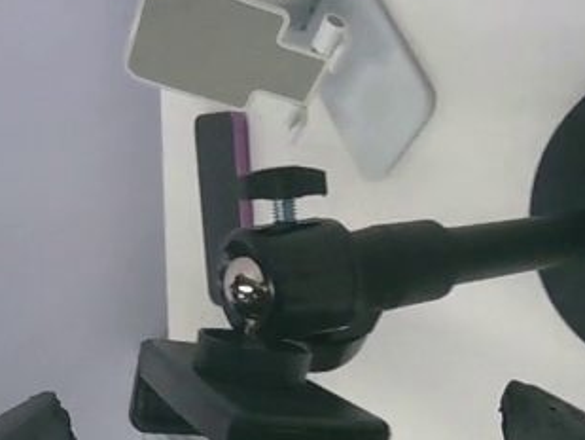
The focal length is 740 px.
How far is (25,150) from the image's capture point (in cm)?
67.8

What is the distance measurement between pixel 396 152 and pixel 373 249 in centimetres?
21.8

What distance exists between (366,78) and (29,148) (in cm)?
39.3

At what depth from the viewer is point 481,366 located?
1.143 ft

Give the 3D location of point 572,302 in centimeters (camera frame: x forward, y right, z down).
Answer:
(28.8, 11.0, 3.3)

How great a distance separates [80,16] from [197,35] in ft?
1.15

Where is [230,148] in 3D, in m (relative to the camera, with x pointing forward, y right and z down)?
(0.533, -0.044, -0.049)

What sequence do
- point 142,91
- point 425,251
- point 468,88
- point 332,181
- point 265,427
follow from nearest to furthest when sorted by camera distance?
point 265,427
point 425,251
point 468,88
point 332,181
point 142,91

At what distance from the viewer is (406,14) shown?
0.38 m

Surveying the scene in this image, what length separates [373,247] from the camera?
17.6cm

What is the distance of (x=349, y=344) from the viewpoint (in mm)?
180

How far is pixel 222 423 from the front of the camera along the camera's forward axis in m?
0.14

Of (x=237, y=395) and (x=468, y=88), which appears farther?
(x=468, y=88)

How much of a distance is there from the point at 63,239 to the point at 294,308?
23.41 inches

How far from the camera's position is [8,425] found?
11.5 cm

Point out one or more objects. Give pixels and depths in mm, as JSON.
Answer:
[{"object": "silver stand", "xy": [254, 48], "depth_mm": 369}]

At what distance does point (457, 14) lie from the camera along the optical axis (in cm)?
35.0

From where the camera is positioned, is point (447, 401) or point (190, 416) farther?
point (447, 401)
